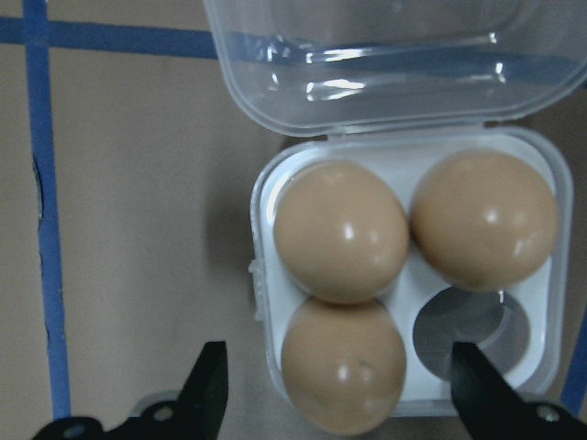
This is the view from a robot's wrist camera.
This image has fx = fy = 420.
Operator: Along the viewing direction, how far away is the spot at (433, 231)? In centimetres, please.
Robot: 11.9 cm.
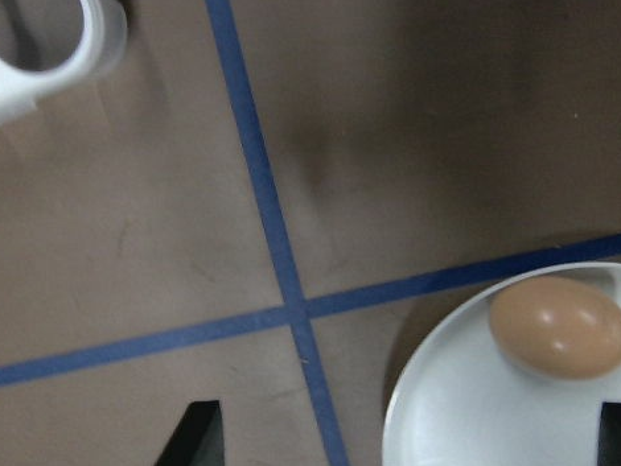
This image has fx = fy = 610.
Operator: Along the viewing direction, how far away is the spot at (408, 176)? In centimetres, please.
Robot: 26.6 cm.
